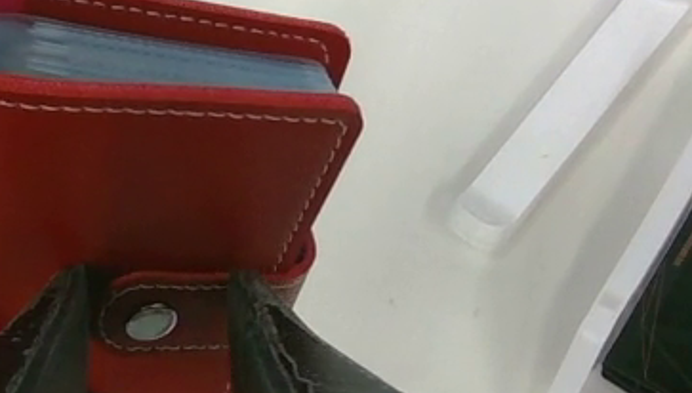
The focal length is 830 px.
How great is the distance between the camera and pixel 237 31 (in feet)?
0.450

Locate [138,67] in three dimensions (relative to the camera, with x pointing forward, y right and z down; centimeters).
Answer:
(12.6, -3.2, -2.0)

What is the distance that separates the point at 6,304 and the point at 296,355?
6.5 cm

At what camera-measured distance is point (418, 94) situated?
48.9cm

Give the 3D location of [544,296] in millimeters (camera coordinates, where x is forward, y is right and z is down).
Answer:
(439, 95, 50)

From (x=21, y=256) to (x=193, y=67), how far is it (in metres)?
0.042

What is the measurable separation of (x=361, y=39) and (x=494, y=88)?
84mm

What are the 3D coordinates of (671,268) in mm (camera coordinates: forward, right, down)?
(419, 145, 33)

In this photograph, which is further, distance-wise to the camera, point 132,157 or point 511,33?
point 511,33

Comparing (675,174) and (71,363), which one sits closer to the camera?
(71,363)

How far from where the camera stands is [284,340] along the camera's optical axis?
0.108m

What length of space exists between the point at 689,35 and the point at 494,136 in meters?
0.107

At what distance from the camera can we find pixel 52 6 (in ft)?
0.416

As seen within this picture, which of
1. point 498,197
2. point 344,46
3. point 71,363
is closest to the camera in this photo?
point 71,363

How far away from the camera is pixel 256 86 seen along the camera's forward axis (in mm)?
132

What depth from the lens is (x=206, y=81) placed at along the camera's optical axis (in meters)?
0.128

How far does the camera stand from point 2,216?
122 mm

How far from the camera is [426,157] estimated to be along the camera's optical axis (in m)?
0.475

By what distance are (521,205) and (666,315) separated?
0.261ft

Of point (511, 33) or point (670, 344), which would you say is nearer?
point (670, 344)

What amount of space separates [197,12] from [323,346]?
6.1 centimetres

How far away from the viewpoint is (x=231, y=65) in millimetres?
134

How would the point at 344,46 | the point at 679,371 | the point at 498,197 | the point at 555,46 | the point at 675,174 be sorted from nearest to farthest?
the point at 344,46
the point at 675,174
the point at 679,371
the point at 498,197
the point at 555,46
